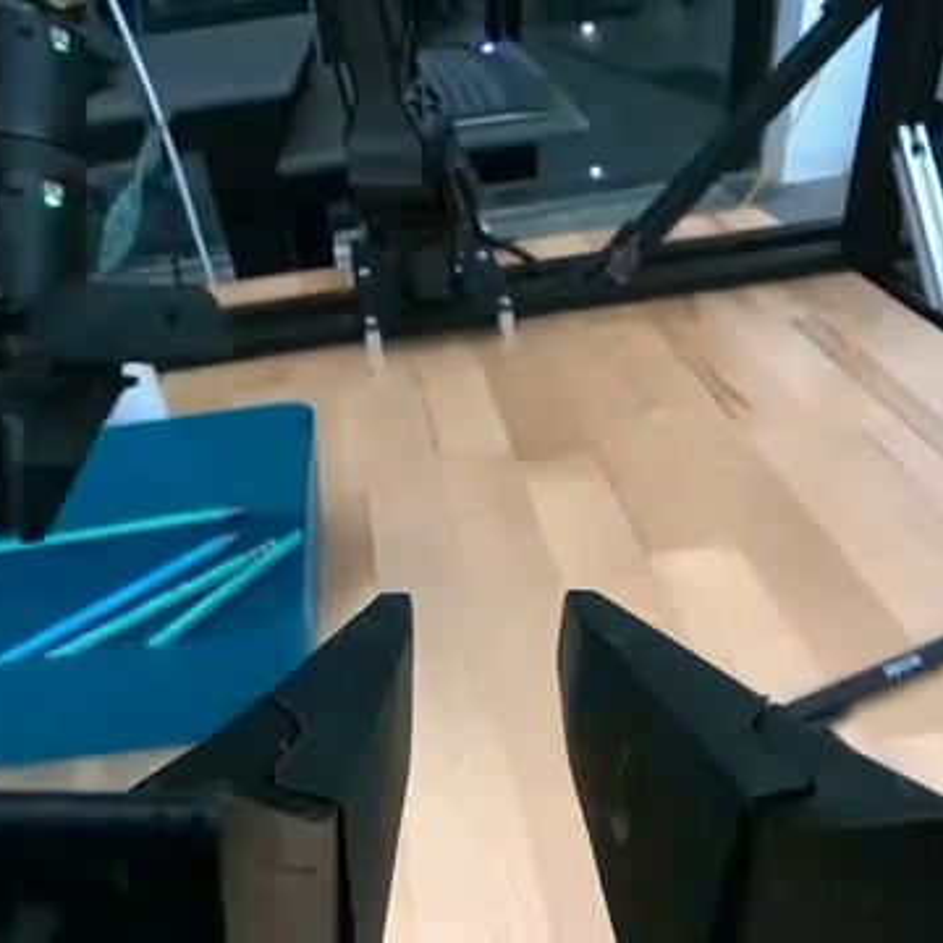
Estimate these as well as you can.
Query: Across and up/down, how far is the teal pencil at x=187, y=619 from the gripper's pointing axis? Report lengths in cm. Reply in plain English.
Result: The gripper should go 12.4 cm to the left and 15.9 cm down.
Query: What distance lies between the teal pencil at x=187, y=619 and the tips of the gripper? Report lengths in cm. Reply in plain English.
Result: 34.9 cm away.
